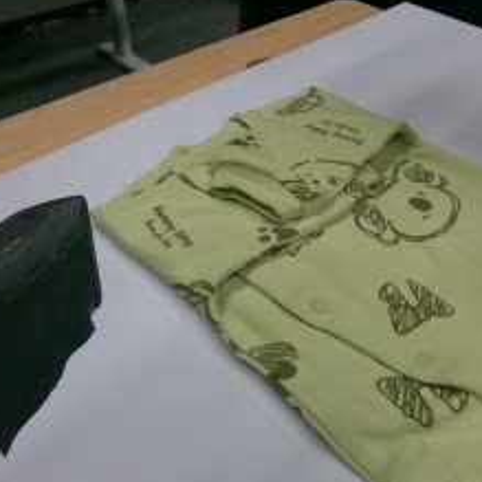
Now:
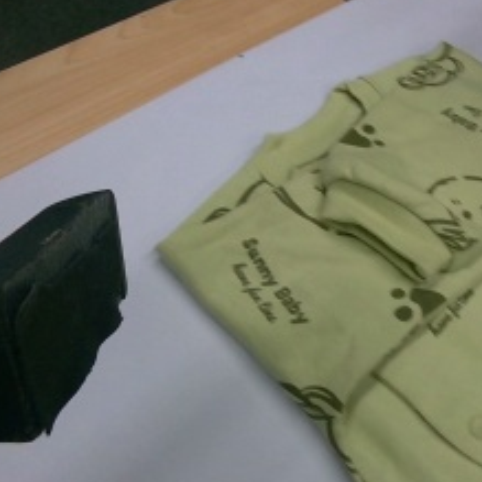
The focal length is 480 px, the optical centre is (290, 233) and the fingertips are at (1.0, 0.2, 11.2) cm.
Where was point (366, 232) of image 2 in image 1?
[240, 193]
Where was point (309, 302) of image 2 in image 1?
[195, 235]
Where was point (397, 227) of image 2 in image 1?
[262, 188]
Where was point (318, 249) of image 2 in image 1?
[207, 208]
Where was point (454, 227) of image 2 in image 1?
[301, 185]
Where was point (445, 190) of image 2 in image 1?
[302, 168]
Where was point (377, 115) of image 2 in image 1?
[257, 130]
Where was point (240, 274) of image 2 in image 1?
[150, 226]
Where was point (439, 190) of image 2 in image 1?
[297, 168]
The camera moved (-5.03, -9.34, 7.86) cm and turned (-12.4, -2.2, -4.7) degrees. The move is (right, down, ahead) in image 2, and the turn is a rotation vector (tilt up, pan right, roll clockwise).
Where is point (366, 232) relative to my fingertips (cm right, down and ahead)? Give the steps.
In image 1: (240, 193)
Lens distortion: small
Corrected for the turn = (240, 193) rotated by (12.4, 2.2, 4.7) degrees = (265, 82)
Disparity in y = 82 - 232 = -150 px
Pixels from centre = 82 - 233 = -151 px
Depth = (focal length · move down - pixels from centre · move ahead) / disparity = (480 · (-9.34) - (-151) · 7.86) / (-150) = (-4483.2 - (-1186.86)) / (-150) = -3296.34 / (-150) = 22.0 cm
Right of the camera = (x - centre x) · depth / focal length = (366 - 290) · 22.0 / 480 = 3.5 cm
Down from the camera = (y - centre y) · depth / focal length = (232 - 233) · 22.0 / 480 = 0.0 cm
Offset = (right, down, depth) - fingertips = (3.5, 0.0, 22.0) - (1.0, 0.2, 11.2) = (2.5, -0.2, 10.8) cm
Would closing now pinch that exact spot? no
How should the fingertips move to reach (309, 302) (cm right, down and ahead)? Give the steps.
In image 1: (195, 235)
Lens distortion: small
Corrected for the turn = (195, 235) rotated by (12.4, 2.2, 4.7) degrees = (216, 123)
Disparity in y = 123 - 302 = -179 px
Pixels from centre = 123 - 233 = -110 px
Depth = (focal length · move down - pixels from centre · move ahead) / disparity = (480 · (-9.34) - (-110) · 7.86) / (-179) = (-4483.2 - (-864.6)) / (-179) = -3618.6 / (-179) = 20.2 cm
Right of the camera = (x - centre x) · depth / focal length = (309 - 290) · 20.2 / 480 = 0.8 cm
Down from the camera = (y - centre y) · depth / focal length = (302 - 233) · 20.2 / 480 = 2.9 cm
Offset = (right, down, depth) - fingertips = (0.8, 2.9, 20.2) - (1.0, 0.2, 11.2) = (-0.2, 2.7, 9.0) cm
Would closing now pinch that exact spot? no
